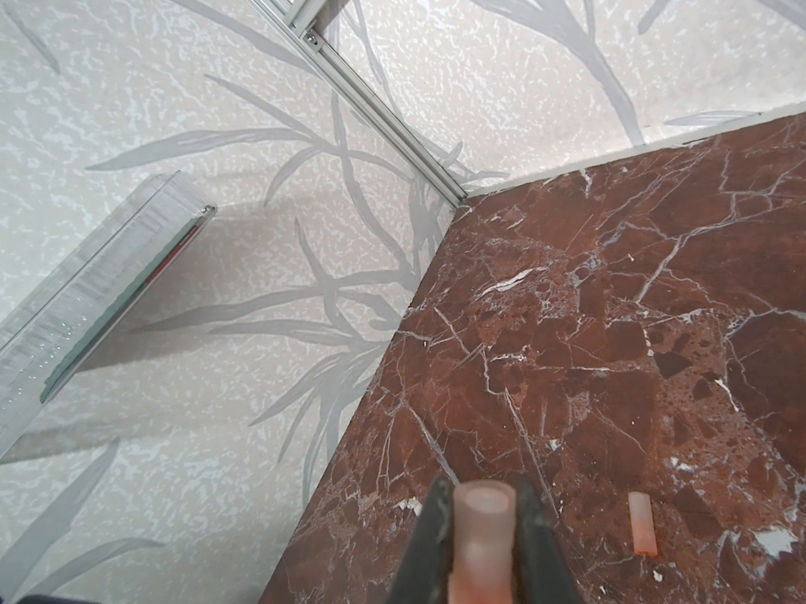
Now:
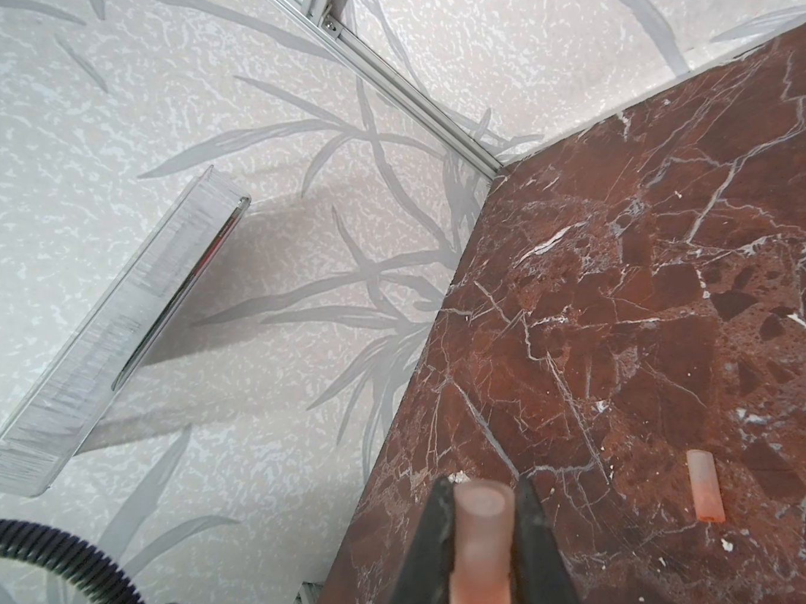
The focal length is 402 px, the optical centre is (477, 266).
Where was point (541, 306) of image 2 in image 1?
[501, 342]
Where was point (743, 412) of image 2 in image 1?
[676, 460]
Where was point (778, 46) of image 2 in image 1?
[719, 143]
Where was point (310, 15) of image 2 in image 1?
[293, 26]
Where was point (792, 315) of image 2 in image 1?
[718, 381]
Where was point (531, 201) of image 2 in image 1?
[495, 237]
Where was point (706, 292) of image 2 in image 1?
[650, 351]
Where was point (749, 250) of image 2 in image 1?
[687, 318]
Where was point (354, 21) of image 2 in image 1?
[338, 39]
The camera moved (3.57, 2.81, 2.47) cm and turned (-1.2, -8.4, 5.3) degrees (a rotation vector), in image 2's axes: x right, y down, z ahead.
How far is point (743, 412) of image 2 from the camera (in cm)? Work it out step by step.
In image 1: (676, 460)
Lens distortion: small, but non-square pixels can throw off triangulation
Depth ≈ 25.9 cm
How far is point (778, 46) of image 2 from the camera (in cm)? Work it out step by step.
In image 1: (719, 143)
Lens distortion: small, but non-square pixels can throw off triangulation
Depth ≈ 37.9 cm
